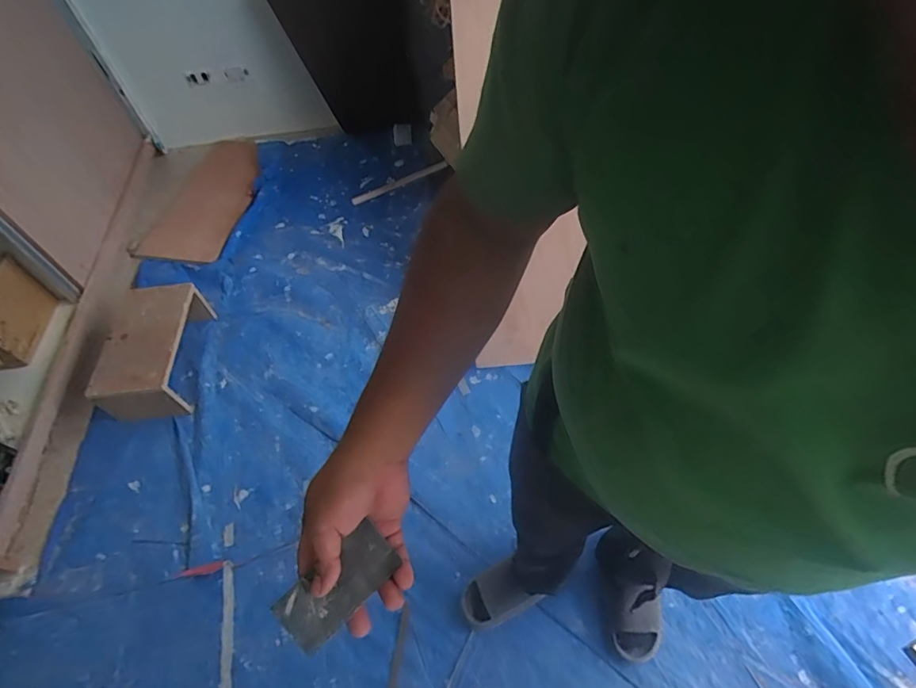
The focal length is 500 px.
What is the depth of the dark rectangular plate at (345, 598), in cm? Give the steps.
Endpoints: (288, 633), (387, 540)
Physical size ≈ 11.3 cm
Size in pixels = sqrt((387 - 288)^2 + (633 - 540)^2) = 136 px
Distance = focal length * physical size / size in pixels = 500 * 11.3 / 136 = 41.5 cm
